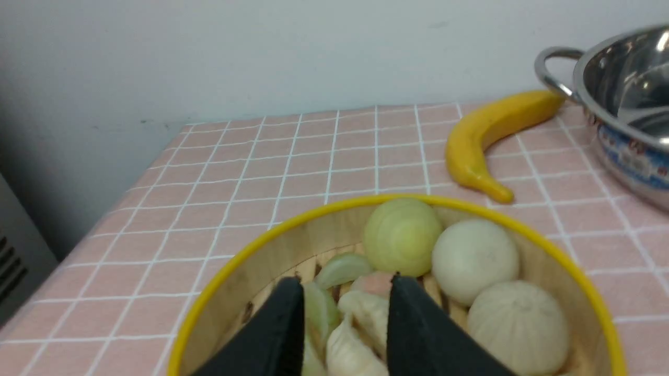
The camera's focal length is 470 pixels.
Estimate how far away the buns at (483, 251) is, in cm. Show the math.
Physical size: about 5.4 cm
Endpoints: (436, 279), (510, 236)
Apparent size = sqrt((510 - 436)^2 + (279 - 236)^2) = 86 px
Distance = focal length * physical size / apparent size = 470 * 5.4 / 86 = 29.5 cm
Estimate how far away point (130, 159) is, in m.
0.705
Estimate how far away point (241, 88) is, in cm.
61.5
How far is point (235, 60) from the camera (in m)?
0.592
